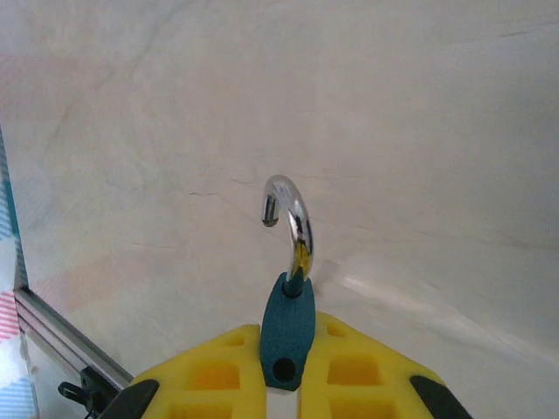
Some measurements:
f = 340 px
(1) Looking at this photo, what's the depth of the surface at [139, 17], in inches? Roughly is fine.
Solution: 9
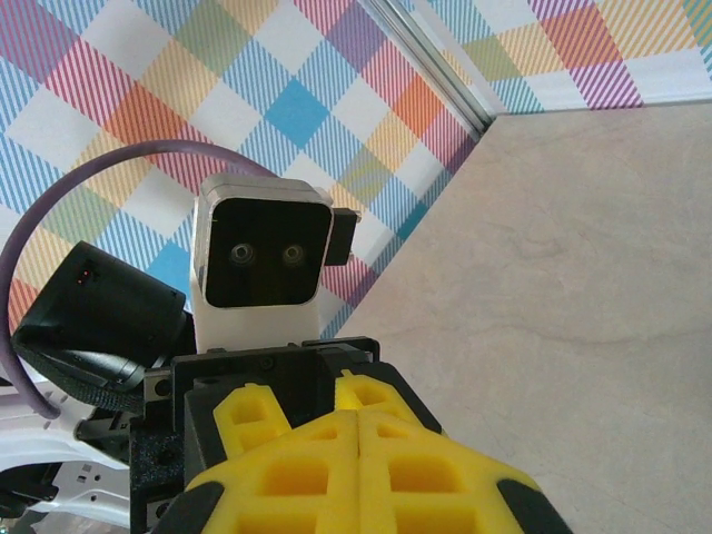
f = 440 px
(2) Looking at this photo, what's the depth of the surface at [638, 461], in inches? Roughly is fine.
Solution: 15
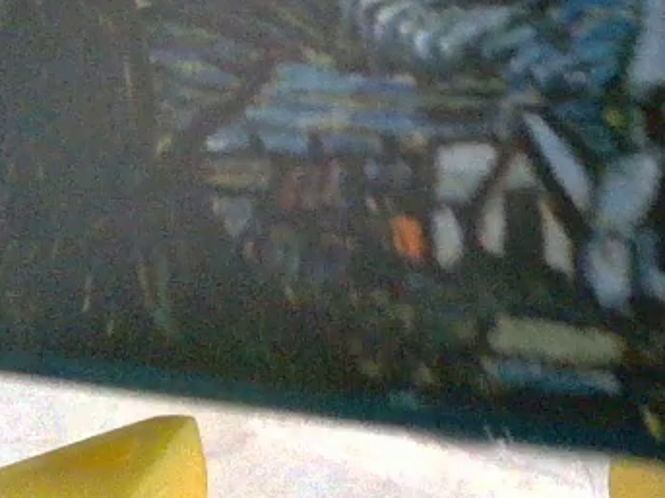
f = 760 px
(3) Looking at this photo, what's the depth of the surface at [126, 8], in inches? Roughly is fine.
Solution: 2
